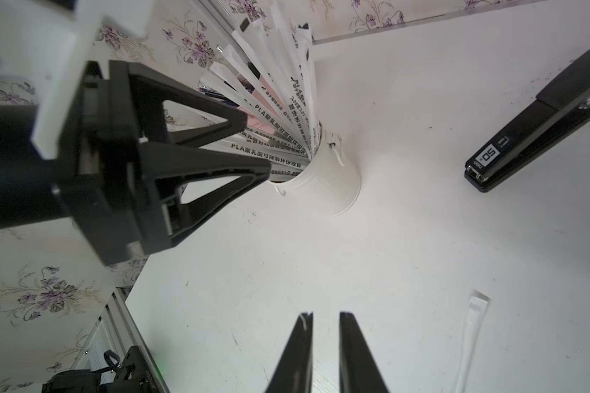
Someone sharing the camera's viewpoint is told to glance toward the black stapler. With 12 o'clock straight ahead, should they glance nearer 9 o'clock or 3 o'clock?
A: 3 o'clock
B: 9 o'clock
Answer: A: 3 o'clock
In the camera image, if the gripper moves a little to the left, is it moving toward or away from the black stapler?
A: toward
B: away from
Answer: B: away from
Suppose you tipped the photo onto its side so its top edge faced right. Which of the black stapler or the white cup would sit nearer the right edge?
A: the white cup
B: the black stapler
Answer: B: the black stapler
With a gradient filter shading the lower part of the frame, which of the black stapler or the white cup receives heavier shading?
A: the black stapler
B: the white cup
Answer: B: the white cup
